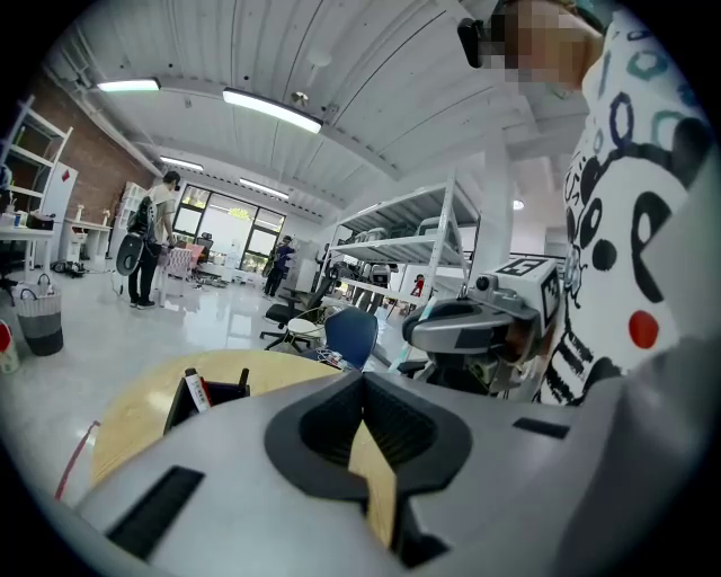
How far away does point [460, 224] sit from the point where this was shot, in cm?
152
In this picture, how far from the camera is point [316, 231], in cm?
522
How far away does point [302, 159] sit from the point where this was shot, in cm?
269
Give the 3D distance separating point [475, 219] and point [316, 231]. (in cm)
476
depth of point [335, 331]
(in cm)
133
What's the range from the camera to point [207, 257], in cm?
399
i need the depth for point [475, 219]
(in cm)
131
